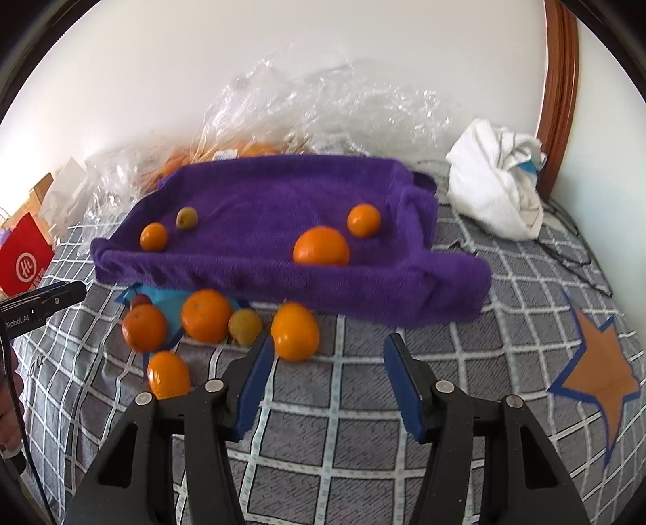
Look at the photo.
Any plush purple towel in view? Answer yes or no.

yes

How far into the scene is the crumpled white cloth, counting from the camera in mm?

205

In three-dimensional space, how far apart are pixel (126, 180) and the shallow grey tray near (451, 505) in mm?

no shallow grey tray in this image

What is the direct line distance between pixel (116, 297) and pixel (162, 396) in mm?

152

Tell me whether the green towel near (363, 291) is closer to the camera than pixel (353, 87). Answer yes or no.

not in the image

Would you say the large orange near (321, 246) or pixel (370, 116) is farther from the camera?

pixel (370, 116)

